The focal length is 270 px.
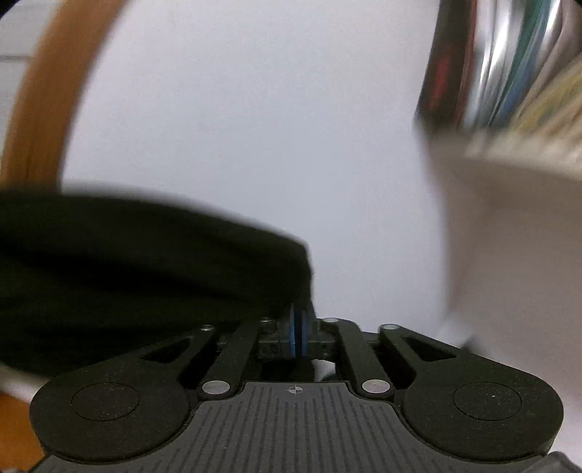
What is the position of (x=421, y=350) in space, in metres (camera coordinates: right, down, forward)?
(0.040, 0.034, 0.075)

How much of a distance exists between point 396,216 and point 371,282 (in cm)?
8.7

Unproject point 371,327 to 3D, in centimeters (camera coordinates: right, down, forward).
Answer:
(10.4, 11.6, 35.4)

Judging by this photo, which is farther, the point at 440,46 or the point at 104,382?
the point at 440,46

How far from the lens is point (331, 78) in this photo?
228 mm

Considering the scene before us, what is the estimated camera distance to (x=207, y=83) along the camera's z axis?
0.190 m

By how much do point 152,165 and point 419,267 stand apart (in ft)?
1.153

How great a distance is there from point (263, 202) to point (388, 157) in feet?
0.495

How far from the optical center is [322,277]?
291mm

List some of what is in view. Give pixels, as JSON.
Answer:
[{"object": "bookshelf", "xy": [509, 91]}, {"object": "black garment", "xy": [146, 262]}]

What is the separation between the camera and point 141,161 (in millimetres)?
188

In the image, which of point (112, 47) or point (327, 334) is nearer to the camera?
point (327, 334)

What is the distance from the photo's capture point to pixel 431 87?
0.839ft

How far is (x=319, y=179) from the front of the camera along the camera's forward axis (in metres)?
0.257

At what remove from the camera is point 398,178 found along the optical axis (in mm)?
294

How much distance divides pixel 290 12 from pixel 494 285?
500 millimetres

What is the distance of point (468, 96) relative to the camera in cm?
22.0

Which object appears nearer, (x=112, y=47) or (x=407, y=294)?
(x=112, y=47)
